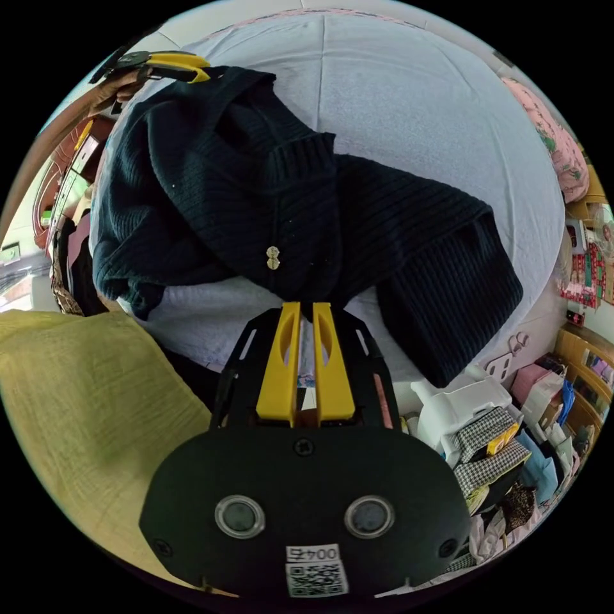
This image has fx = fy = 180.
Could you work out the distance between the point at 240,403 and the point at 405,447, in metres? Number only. 0.061
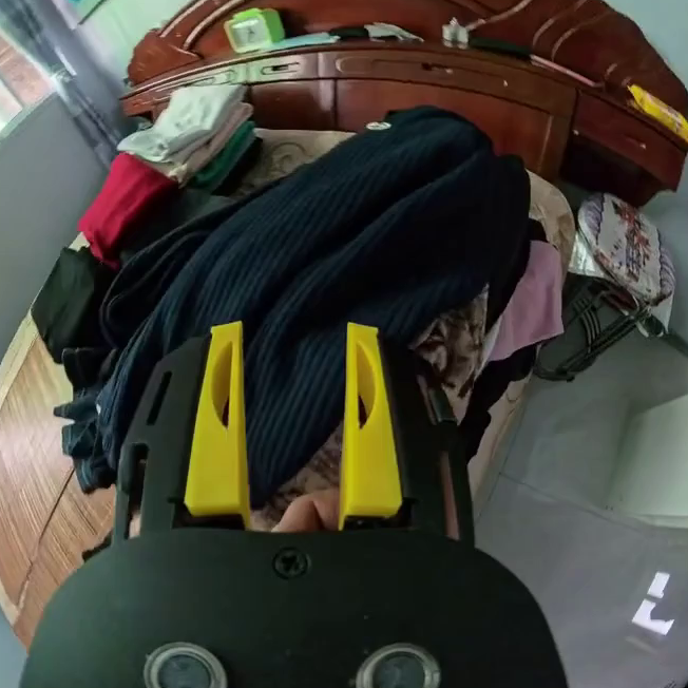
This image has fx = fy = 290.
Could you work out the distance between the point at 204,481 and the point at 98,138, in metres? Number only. 2.144
